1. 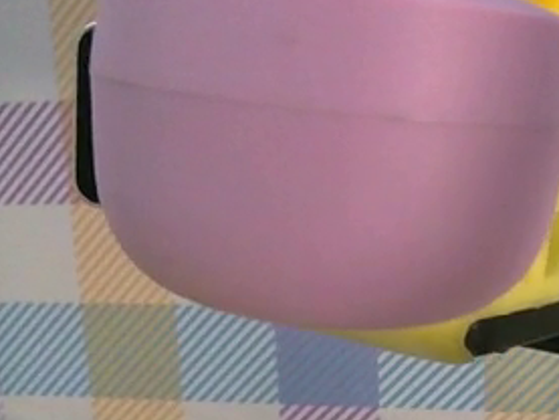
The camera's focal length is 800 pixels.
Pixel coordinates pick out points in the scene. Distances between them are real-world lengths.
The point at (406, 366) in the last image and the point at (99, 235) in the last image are 28.6 cm apart.
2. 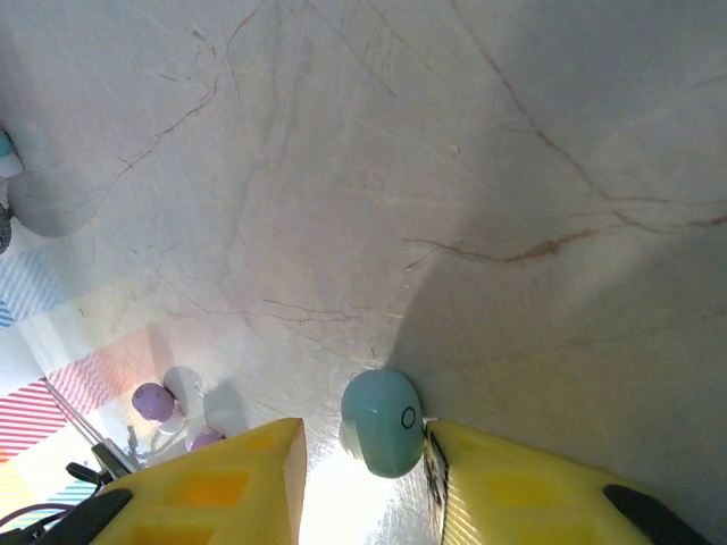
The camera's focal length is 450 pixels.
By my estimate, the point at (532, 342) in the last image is 6.7 cm from the camera.
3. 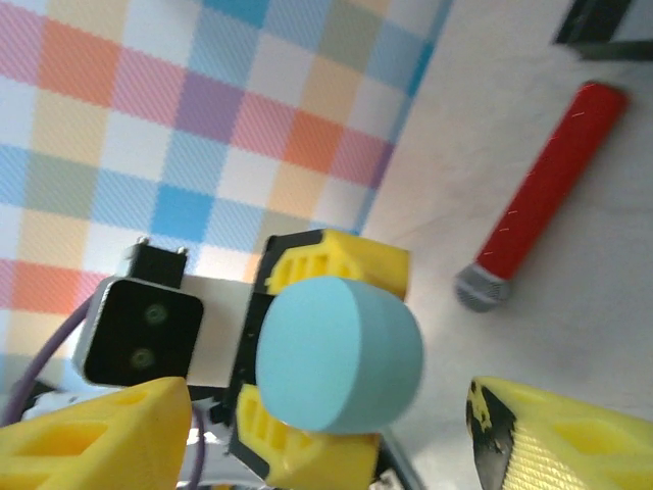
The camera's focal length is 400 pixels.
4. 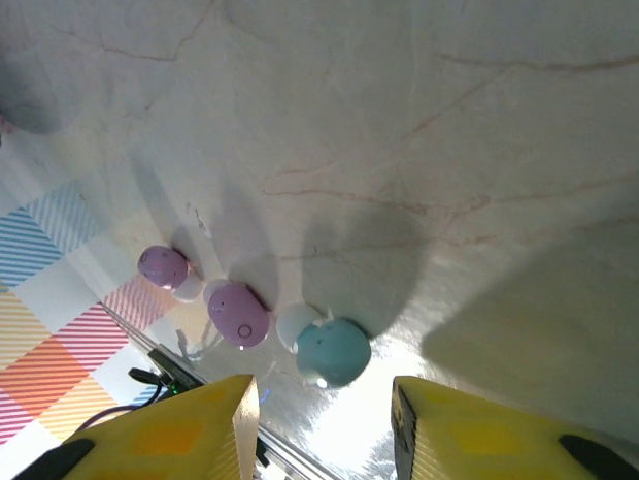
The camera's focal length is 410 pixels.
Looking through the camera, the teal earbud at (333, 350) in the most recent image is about 9.1 cm away.
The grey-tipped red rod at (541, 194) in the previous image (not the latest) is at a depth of 36.1 cm.
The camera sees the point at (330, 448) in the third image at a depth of 10.8 cm.
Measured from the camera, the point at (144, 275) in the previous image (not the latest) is 17.2 cm away.
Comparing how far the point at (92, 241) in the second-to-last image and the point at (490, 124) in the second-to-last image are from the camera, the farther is the point at (92, 241) in the second-to-last image.
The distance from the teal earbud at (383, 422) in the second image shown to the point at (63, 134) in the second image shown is 16.1 cm.
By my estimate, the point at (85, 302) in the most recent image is 61.7 cm from the camera.
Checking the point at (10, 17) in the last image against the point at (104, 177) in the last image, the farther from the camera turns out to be the point at (104, 177) in the last image.
